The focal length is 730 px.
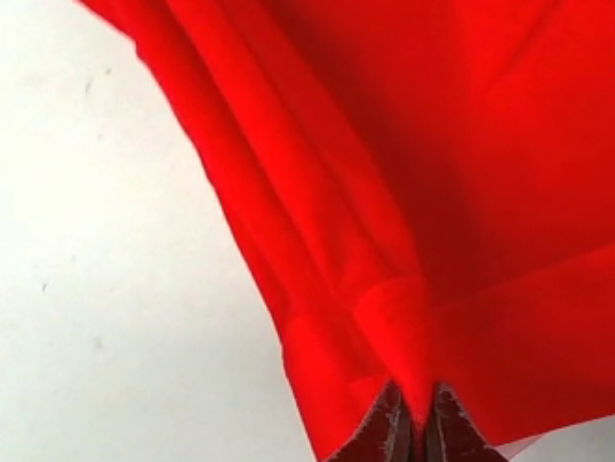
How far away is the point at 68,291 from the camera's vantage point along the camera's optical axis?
231mm

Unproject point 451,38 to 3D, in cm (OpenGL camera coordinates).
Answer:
(3.5, 4.7, -18.0)

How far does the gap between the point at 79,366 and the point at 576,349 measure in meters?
0.148

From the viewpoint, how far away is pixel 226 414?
211 mm

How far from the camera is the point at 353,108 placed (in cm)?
18.9

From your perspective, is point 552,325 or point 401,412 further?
point 552,325

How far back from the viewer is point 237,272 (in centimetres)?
20.8

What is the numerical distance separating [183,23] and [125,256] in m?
0.069

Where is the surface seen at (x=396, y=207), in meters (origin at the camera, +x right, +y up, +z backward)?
(0.022, 0.006, -0.182)

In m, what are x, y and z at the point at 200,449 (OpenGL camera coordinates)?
(-0.031, -0.064, -0.216)

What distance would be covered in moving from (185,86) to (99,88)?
3.6 cm

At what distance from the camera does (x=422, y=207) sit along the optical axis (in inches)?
7.19

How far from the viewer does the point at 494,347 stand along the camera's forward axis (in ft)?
0.574

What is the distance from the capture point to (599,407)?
166 millimetres

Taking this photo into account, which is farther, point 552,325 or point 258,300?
point 258,300

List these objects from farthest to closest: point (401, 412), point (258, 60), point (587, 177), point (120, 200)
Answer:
point (120, 200)
point (258, 60)
point (587, 177)
point (401, 412)

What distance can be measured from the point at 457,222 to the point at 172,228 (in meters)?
0.083

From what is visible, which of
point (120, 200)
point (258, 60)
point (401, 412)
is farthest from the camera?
point (120, 200)

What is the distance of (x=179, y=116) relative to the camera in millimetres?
202

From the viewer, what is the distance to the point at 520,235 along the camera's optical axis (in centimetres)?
17.4

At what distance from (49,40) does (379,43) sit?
0.328ft

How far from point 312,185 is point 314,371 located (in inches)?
1.93
